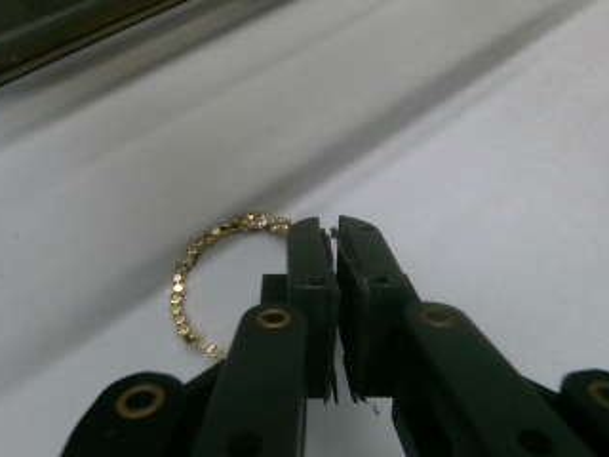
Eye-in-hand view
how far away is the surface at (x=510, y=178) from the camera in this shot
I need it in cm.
13.8
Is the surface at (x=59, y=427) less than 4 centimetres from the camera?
No.
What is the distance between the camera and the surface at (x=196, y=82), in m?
0.142
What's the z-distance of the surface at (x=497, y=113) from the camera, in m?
0.148
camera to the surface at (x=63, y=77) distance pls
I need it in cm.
13.8
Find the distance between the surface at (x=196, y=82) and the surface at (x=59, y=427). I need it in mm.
111
